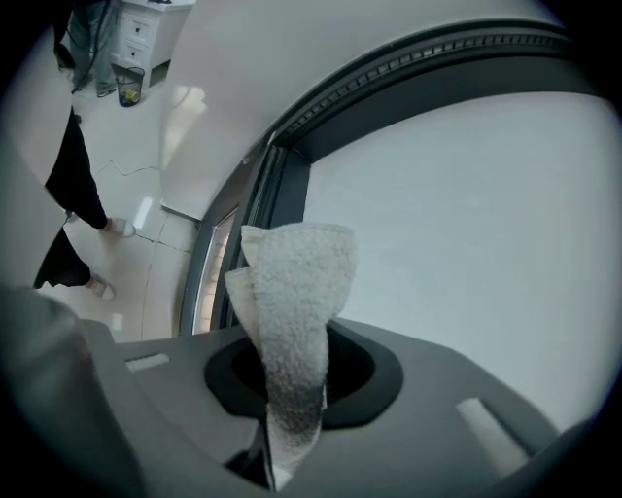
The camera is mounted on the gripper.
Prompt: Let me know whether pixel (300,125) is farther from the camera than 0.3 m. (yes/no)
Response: no

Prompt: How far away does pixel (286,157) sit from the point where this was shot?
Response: 21.9 cm or so.

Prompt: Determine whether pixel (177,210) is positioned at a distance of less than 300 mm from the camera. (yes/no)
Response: no

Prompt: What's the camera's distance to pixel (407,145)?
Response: The depth is 13.2 cm.

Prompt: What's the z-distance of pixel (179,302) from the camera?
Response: I'd say 66.4 cm.

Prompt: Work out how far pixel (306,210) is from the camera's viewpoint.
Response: Maybe 22.3 cm.

